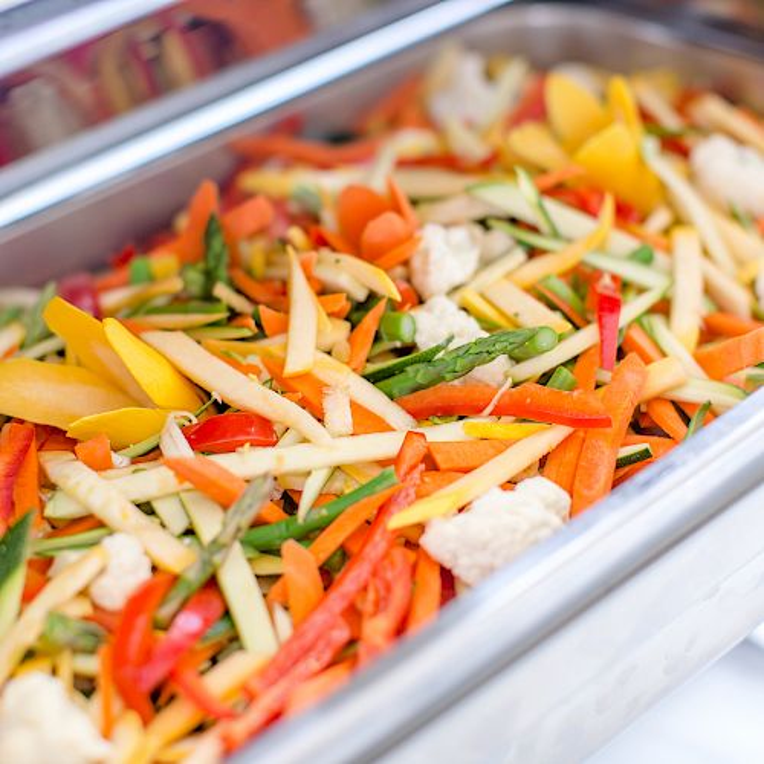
For real, which is bigger: the cauliflower floret at pixel column 497, row 529 or the julienned carrot at pixel column 509, row 404?
The julienned carrot
Hey, how wide's the red pepper slice at pixel column 138, row 642 (cm)? No need to be exact.
Roughly 1 centimeter
Ignore everything else; how wide is the carrot stick at pixel column 607, row 437 (cm)? No need to be exact.
Roughly 1 centimeter
